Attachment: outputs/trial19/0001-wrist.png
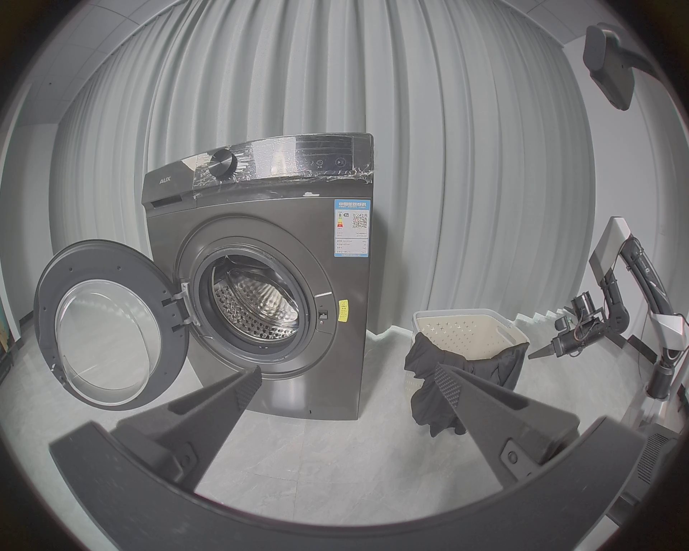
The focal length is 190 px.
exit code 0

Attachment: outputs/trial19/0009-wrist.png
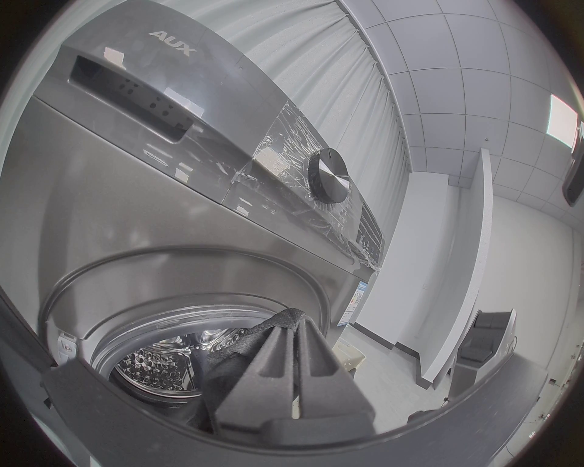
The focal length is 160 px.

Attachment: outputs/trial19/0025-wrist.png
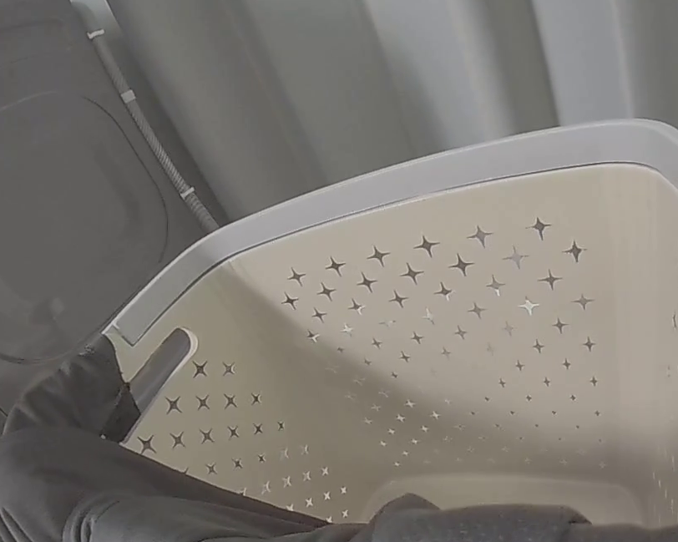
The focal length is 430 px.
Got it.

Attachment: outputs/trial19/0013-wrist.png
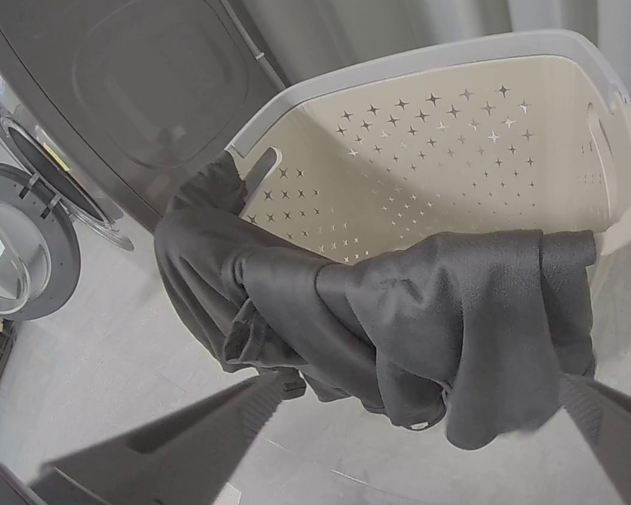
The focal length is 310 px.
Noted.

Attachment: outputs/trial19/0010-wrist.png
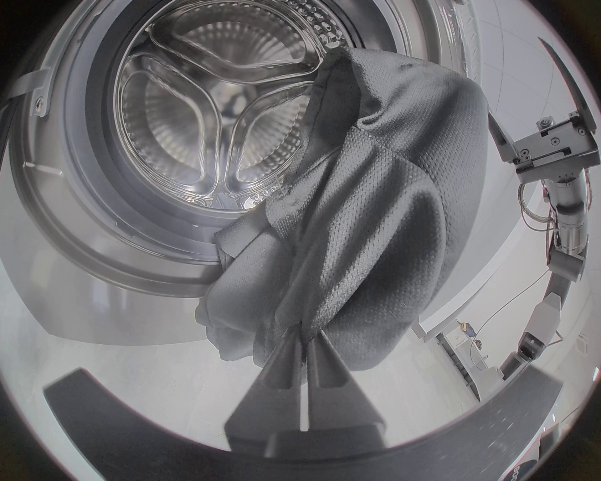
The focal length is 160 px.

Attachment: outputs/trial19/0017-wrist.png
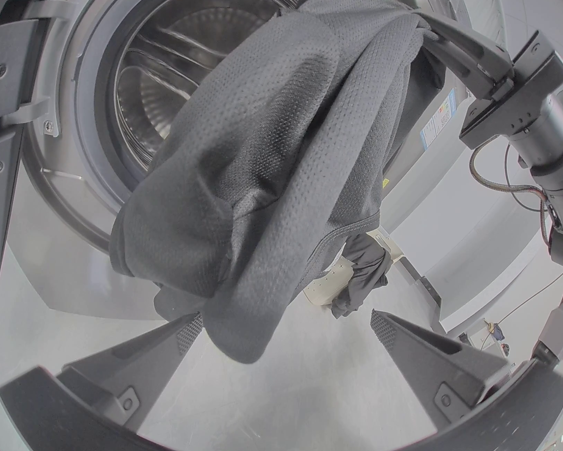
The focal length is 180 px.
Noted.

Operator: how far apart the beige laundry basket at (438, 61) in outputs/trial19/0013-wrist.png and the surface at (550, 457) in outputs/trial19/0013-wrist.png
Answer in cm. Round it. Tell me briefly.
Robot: Approximately 50 centimetres.
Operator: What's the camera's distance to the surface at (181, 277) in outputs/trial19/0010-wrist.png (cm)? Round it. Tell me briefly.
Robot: Depth: 17 centimetres.
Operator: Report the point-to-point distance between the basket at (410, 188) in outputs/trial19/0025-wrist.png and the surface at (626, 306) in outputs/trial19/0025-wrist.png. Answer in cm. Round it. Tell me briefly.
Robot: Roughly 17 centimetres.
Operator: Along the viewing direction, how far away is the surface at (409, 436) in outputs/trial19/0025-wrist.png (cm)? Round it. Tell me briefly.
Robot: 45 centimetres.
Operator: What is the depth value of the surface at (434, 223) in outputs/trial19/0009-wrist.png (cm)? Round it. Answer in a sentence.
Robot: That's 195 centimetres.
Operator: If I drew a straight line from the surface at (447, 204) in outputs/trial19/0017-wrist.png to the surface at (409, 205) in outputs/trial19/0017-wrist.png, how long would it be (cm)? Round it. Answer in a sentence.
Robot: My estimate is 50 centimetres.
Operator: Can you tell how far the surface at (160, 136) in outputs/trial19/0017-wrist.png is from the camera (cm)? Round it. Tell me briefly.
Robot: 36 centimetres.
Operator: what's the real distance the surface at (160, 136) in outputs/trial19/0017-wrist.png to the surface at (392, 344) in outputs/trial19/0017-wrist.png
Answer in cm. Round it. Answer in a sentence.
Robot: I get 53 centimetres.
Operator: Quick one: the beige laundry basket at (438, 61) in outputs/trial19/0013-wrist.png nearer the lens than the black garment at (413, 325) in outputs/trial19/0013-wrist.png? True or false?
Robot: false
